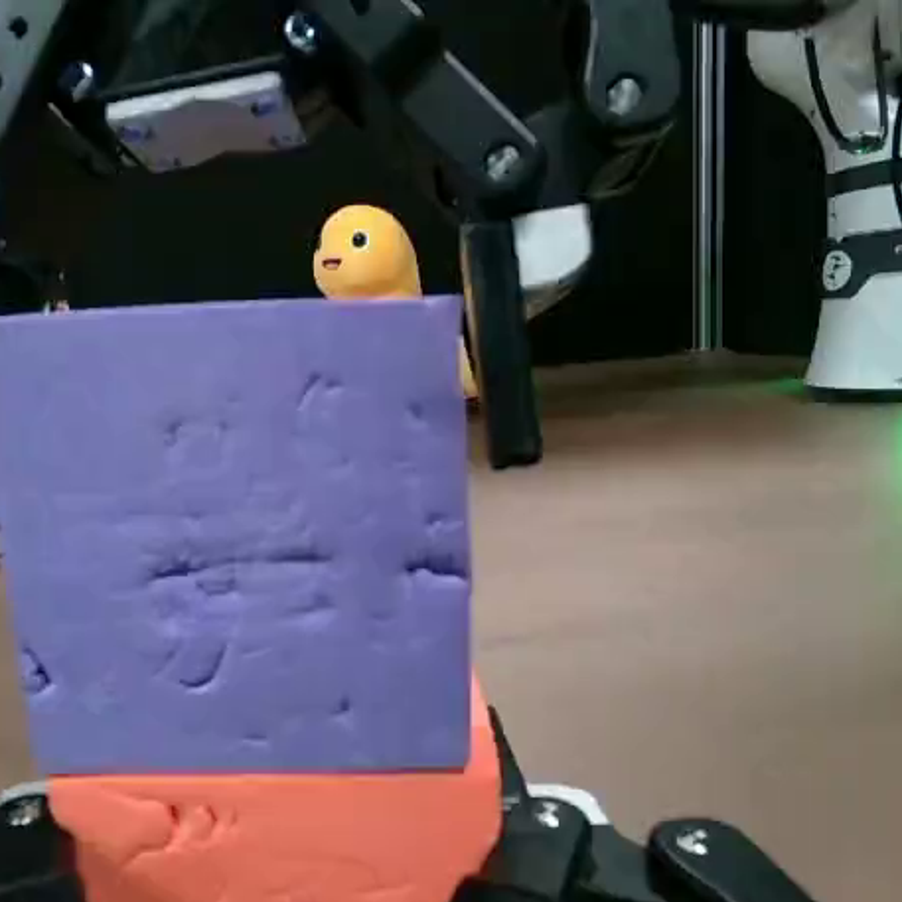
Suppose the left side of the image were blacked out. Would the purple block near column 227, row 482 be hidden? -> Yes.
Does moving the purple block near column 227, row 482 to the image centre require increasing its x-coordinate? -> Yes.
